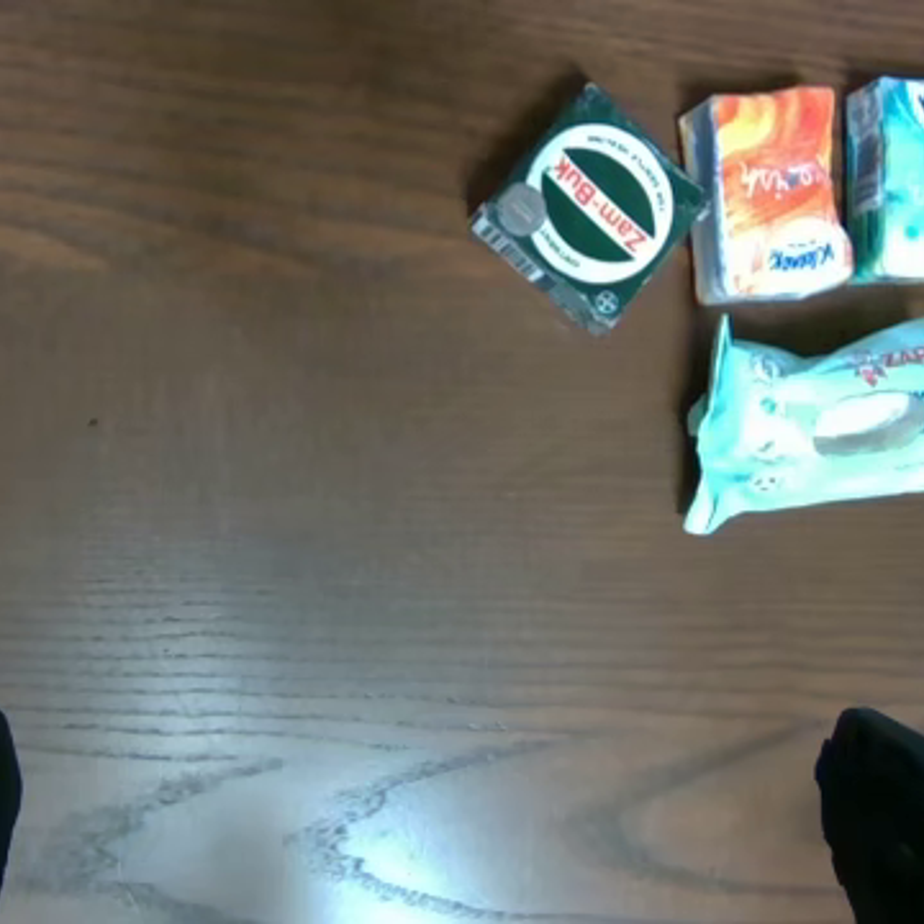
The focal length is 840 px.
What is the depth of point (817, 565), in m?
0.345
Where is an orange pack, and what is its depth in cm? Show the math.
Location: (773, 245)
Edge pixels: (756, 97), (776, 296)
Size in the image = √((776 - 756)² + (296 - 97)²) = 200 px
True size ≈ 7.2 cm
Depth = focal length × true size / size in the image = 840 × 7.2 / 200 = 30.2 cm
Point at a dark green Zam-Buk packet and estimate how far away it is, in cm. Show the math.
Location: (596, 206)
Edge pixels: (533, 282), (653, 144)
Size in the image = √((653 - 533)² + (282 - 144)²) = 183 px
True size ≈ 6.6 cm
Depth = focal length × true size / size in the image = 840 × 6.6 / 183 = 30.3 cm
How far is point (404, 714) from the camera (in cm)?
32.2
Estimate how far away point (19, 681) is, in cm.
30.0
